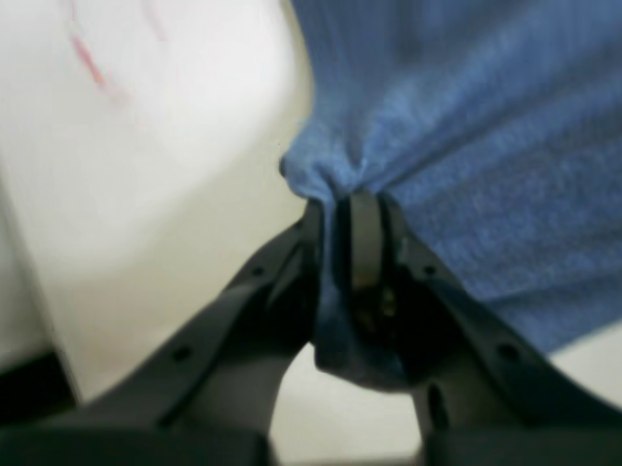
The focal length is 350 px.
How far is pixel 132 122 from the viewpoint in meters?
0.330

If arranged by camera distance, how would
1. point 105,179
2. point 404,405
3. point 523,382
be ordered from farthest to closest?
point 105,179
point 404,405
point 523,382

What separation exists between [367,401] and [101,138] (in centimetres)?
33.2

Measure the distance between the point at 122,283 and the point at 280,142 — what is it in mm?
220

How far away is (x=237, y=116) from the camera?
0.931 ft

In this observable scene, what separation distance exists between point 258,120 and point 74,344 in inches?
12.89

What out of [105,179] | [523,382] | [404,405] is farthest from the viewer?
[105,179]

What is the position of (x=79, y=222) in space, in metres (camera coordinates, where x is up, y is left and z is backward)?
(0.010, 0.229, -0.377)

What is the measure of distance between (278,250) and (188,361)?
4.0 cm

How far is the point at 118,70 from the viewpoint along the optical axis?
1.072 feet

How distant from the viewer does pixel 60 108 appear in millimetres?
365

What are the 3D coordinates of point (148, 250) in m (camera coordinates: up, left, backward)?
(-0.016, 0.149, -0.344)

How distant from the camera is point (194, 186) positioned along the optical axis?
31.1 cm

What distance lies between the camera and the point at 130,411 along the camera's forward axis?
54 millimetres

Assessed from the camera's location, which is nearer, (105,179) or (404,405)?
(404,405)

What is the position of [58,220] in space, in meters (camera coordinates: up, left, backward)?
(0.013, 0.257, -0.390)

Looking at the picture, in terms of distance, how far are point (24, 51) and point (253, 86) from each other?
26.8 centimetres

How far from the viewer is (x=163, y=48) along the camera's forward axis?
0.994 feet

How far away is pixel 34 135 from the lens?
0.388 m

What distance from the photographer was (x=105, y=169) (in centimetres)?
35.2

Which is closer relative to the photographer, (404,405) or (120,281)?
(404,405)

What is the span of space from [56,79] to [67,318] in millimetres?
243

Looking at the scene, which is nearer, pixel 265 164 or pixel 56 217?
pixel 265 164
